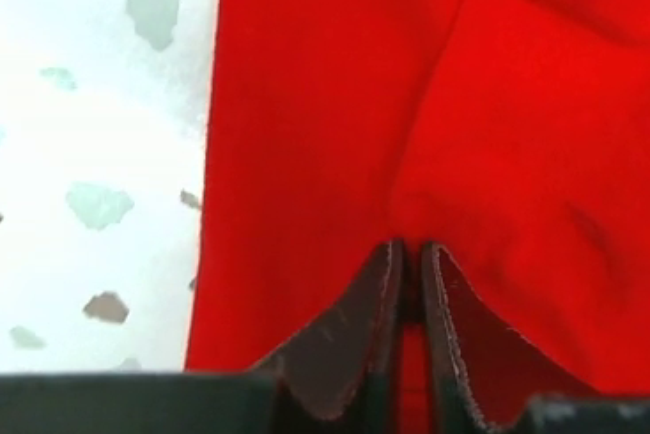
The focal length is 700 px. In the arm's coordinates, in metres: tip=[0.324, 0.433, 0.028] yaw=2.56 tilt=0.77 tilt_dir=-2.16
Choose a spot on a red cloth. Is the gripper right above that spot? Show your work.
Red cloth: at (603, 16)
Spot straight below the gripper: (411, 260)
Offset right in the picture ~ 0.039 m
Offset up in the picture ~ 0.051 m
Picture right, in the arm's axes = (cos(yaw), sin(yaw)) = (cos(2.56), sin(2.56)) = (-0.836, 0.549)
Picture up, in the arm's axes = (-sin(yaw), cos(yaw)) = (-0.549, -0.836)
Move = offset right * picture right + offset up * picture up = 0.039 * (-0.836, 0.549) + 0.051 * (-0.549, -0.836) = (-0.061, -0.021) m
New position = tip + move = (0.324, 0.433) + (-0.061, -0.021) = (0.263, 0.412) m
Length of the move = sqrt((-0.061)**2 + (-0.021)**2) = 0.065 m
Lined up (within 0.02 m)? 0.065 >= 0.02, so no
